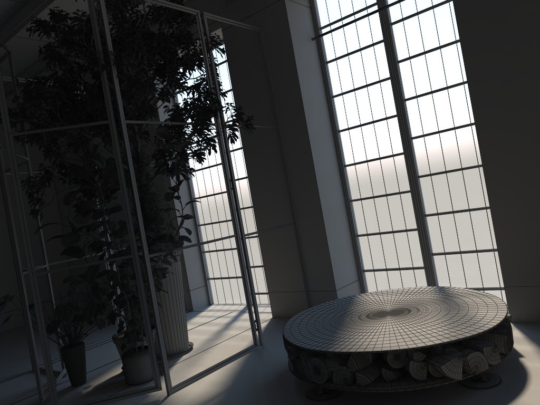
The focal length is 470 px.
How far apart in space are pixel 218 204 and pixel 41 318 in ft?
11.9

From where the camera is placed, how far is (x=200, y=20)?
4.66 meters

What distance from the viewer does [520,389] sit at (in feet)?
9.32

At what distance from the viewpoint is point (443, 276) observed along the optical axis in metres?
4.98

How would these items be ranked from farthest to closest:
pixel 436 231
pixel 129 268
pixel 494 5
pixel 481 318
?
pixel 129 268
pixel 436 231
pixel 494 5
pixel 481 318

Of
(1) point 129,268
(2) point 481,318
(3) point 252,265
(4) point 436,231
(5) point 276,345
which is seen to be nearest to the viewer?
(2) point 481,318

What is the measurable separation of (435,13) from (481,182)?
1.77 meters

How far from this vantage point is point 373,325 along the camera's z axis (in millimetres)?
3427

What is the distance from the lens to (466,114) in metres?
4.66

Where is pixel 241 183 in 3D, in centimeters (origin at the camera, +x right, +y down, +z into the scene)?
(-41, -27, 666)

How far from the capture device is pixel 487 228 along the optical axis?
4655mm

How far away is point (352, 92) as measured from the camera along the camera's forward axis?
5.42 metres

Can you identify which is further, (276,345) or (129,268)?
(129,268)

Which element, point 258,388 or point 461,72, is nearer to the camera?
point 258,388

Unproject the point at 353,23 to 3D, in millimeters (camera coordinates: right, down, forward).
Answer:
(946, -2032, 5324)

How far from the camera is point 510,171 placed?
156 inches

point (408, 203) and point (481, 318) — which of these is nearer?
point (481, 318)

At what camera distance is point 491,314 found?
324cm

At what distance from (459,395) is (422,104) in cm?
304

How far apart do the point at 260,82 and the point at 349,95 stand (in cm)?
105

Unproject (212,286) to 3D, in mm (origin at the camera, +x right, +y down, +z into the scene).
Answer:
(-888, 1306, 7260)

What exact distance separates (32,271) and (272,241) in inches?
109

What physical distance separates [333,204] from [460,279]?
1.57 m
